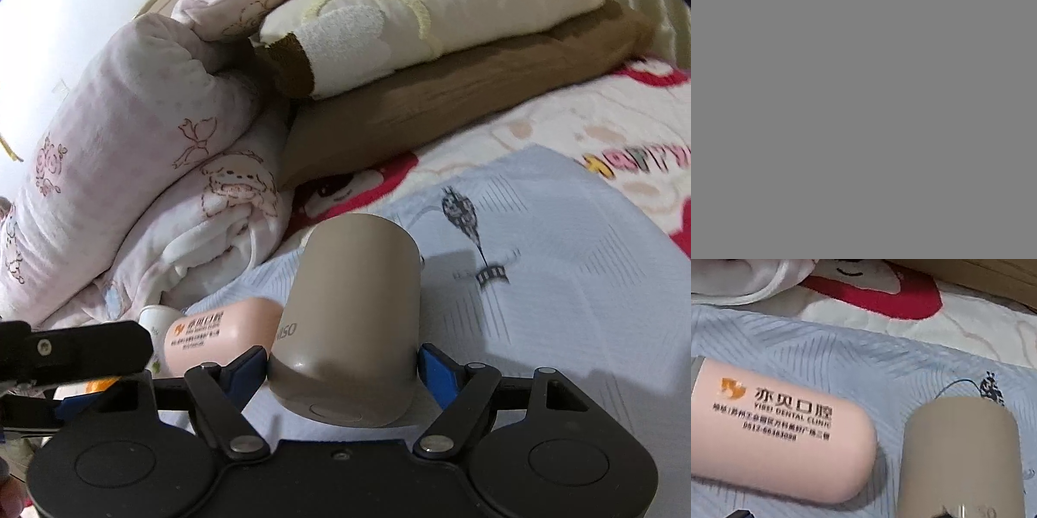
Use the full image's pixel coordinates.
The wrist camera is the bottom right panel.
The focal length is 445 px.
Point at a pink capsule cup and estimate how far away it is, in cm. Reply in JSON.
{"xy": [772, 435], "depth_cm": 21.1}
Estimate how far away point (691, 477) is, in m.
0.235
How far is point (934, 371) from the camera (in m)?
0.377
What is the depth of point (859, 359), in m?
0.342
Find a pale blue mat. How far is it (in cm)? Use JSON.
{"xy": [778, 354], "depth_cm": 30.6}
